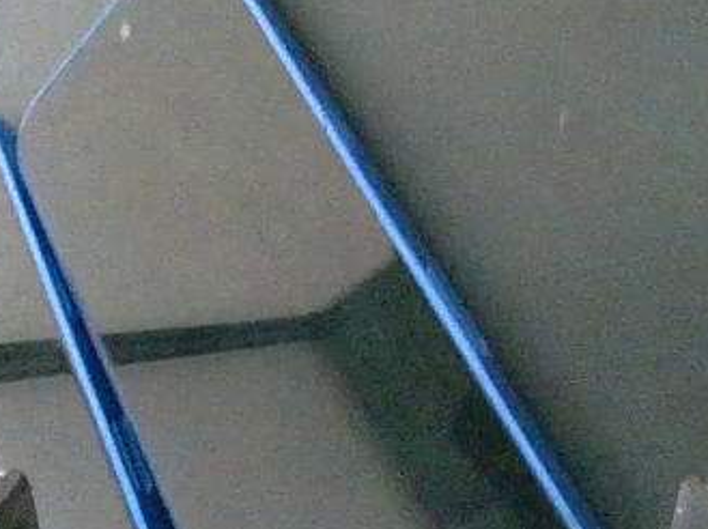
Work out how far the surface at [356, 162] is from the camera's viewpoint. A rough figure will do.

Approx. 6 inches

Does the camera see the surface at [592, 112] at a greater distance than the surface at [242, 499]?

Nope

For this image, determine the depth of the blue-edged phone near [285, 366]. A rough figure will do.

Approx. 6 inches

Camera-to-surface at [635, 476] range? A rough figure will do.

Approx. 5 inches

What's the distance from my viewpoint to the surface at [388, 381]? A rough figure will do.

Approx. 6 inches

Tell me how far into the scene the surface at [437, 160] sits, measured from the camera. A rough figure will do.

Approx. 6 inches

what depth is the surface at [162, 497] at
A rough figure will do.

Approx. 7 inches

